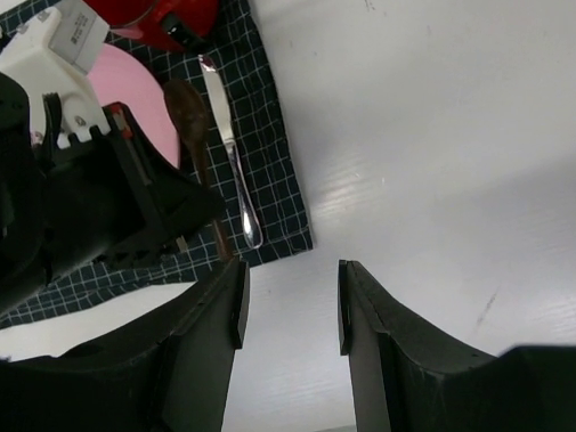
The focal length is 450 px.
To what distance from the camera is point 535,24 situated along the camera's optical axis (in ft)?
1.043

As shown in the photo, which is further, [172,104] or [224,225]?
[224,225]

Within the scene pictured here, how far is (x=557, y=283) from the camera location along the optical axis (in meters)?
0.329

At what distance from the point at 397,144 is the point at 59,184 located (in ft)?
0.803

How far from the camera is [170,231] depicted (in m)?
0.277

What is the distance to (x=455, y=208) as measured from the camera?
1.145ft

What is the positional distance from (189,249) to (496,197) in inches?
10.75

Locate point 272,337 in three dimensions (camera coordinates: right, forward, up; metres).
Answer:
(-0.014, 0.414, -0.112)

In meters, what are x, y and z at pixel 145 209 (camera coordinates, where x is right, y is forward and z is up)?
(-0.083, 0.266, 0.004)

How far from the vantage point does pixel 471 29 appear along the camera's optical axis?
0.333 meters

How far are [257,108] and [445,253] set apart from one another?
0.654 feet

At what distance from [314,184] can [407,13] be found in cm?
15.6

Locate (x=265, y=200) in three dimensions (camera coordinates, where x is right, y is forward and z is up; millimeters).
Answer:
(-20, 396, 14)

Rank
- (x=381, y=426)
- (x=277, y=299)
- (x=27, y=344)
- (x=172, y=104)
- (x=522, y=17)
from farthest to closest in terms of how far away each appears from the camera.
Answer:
(x=27, y=344) → (x=277, y=299) → (x=172, y=104) → (x=522, y=17) → (x=381, y=426)

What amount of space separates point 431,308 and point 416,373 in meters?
0.323

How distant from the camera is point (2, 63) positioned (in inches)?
9.45

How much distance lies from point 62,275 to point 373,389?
207mm

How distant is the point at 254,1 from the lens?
1.271 feet

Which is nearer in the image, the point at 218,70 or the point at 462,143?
the point at 462,143

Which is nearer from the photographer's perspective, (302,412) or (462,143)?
(462,143)

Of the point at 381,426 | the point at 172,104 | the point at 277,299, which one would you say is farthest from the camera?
the point at 277,299

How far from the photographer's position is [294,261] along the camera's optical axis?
1.310 feet

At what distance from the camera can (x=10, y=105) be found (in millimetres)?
166
